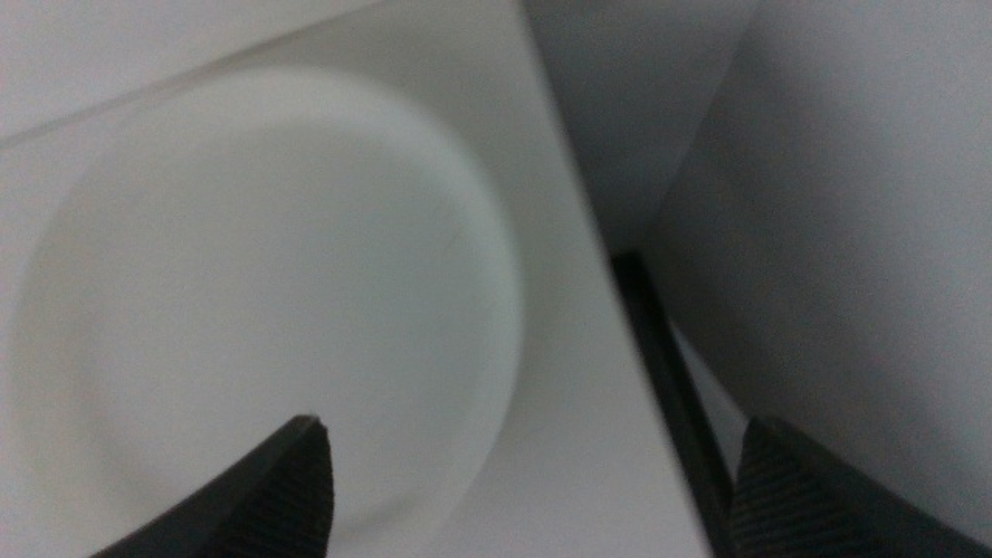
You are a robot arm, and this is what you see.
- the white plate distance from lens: 272 mm
